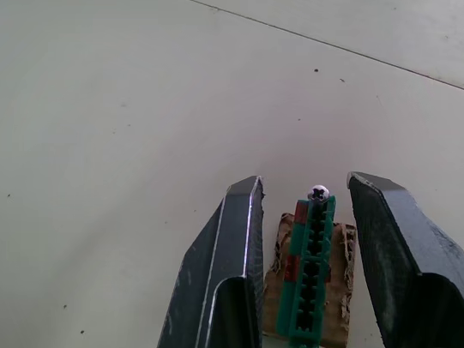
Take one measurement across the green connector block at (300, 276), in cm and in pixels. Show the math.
Actual size ≈ 1.2 cm
Edge pixels: (285, 275), (326, 280)
Size in the image = √((326 - 285)² + (280 - 275)²) = 41 px
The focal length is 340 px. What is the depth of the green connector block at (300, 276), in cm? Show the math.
Distance = focal length × actual size / size in the image = 340 × 1.2 / 41 = 10.0 cm
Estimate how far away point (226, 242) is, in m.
0.068
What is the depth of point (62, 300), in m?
0.098
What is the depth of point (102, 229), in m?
0.110
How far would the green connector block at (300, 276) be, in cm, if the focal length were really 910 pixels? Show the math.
Distance = focal length × actual size / size in the image = 910 × 1.2 / 41 = 26.6 cm
